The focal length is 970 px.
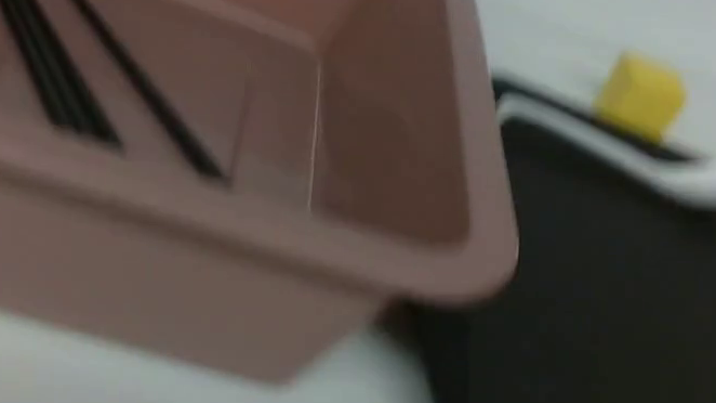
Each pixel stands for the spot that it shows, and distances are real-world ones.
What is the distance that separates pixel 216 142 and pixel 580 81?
0.977 feet

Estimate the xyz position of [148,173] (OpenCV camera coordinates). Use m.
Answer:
(-0.049, -0.006, 0.225)

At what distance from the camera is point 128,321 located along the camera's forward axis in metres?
0.286

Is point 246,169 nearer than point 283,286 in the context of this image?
No

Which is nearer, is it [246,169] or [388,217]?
[388,217]

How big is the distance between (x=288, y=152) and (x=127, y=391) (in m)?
0.167

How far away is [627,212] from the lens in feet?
1.656

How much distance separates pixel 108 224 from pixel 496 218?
0.353 feet

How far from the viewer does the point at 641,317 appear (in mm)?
433

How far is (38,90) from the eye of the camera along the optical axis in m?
0.385

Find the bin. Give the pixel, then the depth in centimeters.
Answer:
[74,245], 25.7 centimeters

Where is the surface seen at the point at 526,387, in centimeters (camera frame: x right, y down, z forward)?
(6.2, 6.9, 36.2)

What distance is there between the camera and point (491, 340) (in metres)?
0.375

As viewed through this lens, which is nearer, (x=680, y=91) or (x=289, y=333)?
(x=289, y=333)

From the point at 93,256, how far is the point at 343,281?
0.224ft

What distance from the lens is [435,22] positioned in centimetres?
39.0

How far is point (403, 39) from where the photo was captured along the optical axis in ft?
1.354

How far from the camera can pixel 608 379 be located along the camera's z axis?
38.8 centimetres
